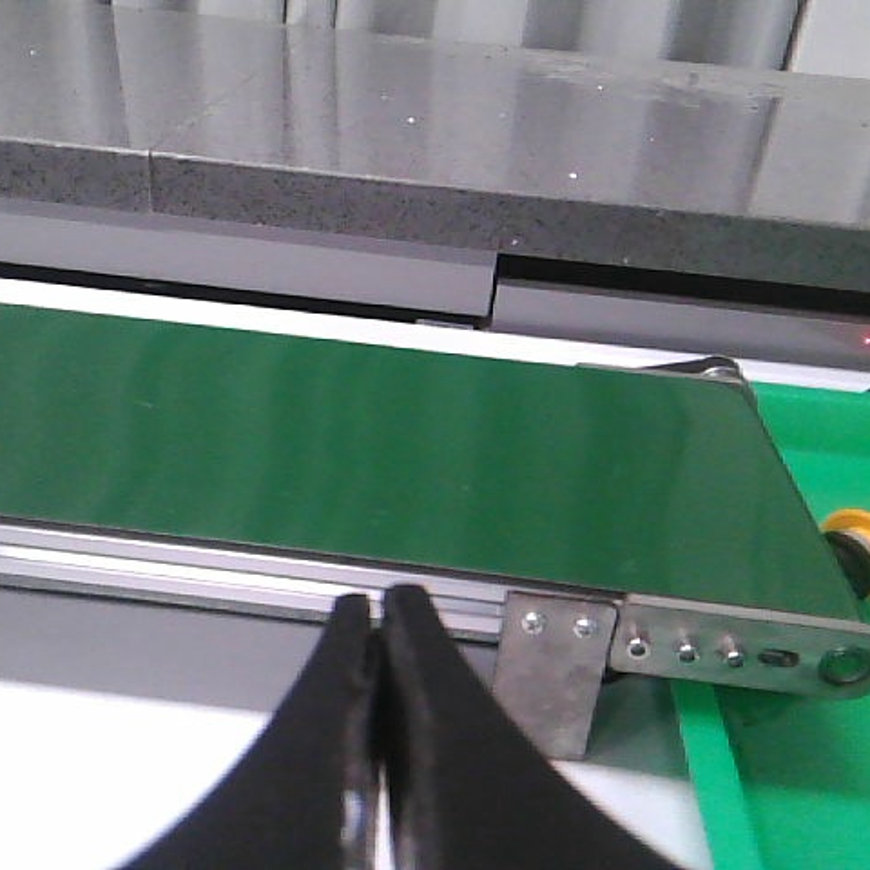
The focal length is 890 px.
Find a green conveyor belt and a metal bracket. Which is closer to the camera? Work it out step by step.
Green conveyor belt: pixel (256, 426), depth: about 33.6 cm
Metal bracket: pixel (553, 662), depth: about 28.2 cm
Compare the depths: 28.2 < 33.6
Closer: metal bracket
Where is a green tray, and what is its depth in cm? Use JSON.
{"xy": [816, 782], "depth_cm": 29.8}
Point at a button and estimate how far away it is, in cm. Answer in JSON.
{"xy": [865, 553], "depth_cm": 35.8}
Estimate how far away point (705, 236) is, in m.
0.530
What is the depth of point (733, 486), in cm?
32.6
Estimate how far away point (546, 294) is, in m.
0.578
